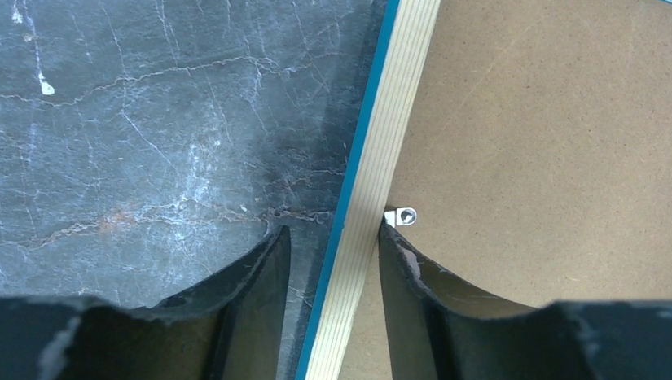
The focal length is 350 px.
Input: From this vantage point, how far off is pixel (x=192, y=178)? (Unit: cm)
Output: It's about 14.5 cm away.
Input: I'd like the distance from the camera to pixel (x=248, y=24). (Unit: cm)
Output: About 13.6 cm from the camera.
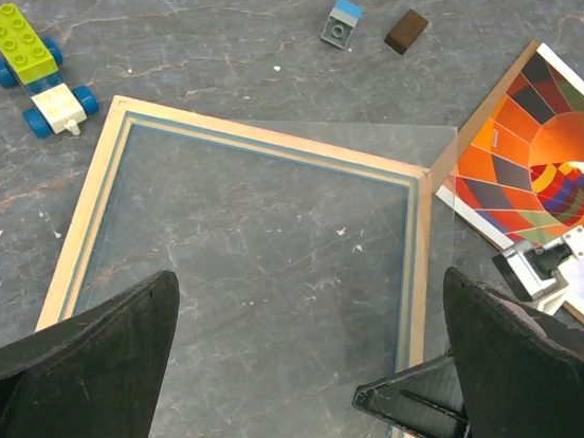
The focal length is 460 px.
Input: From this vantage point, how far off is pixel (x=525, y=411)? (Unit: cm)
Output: It's about 8.9 cm away.
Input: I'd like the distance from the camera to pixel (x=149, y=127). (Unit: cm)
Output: About 46.7 cm from the camera.
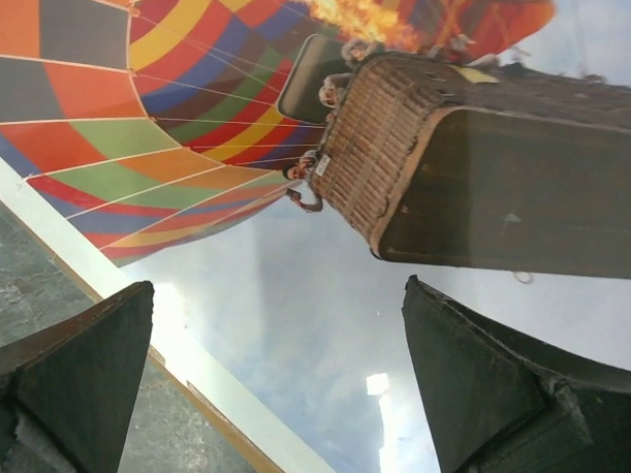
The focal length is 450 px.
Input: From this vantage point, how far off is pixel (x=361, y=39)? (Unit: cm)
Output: It's about 21.0 cm away.
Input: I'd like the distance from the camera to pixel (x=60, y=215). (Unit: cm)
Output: About 21.7 cm from the camera.
